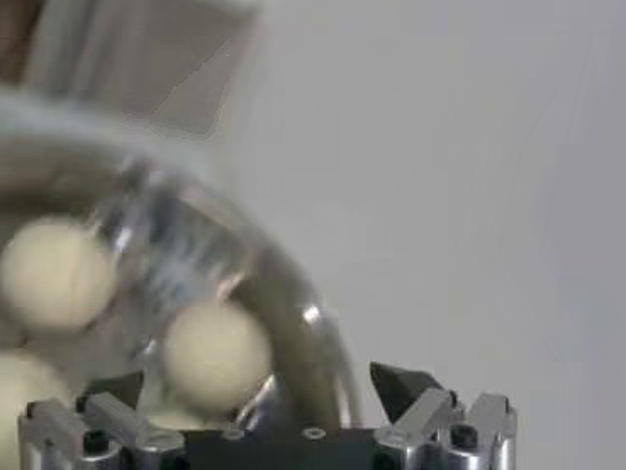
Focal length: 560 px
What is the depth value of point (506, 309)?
Roughly 501 millimetres.
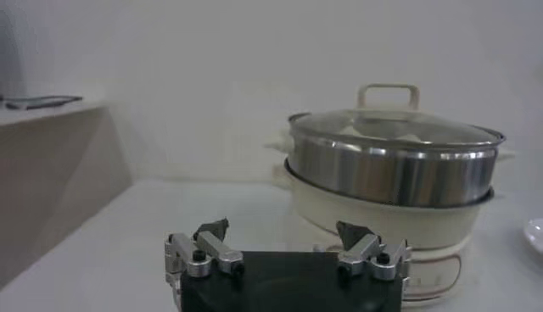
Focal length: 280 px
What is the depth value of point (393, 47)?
Roughly 701 millimetres.
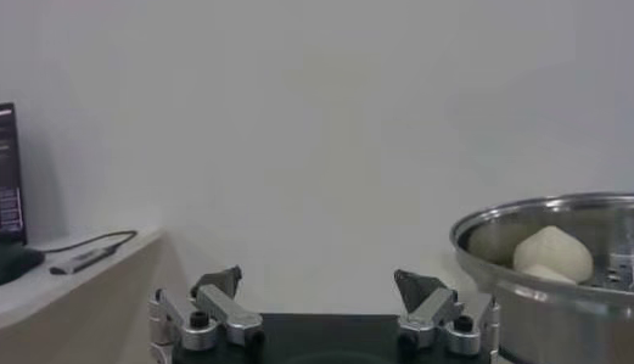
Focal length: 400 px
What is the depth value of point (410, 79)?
Roughly 664 millimetres.
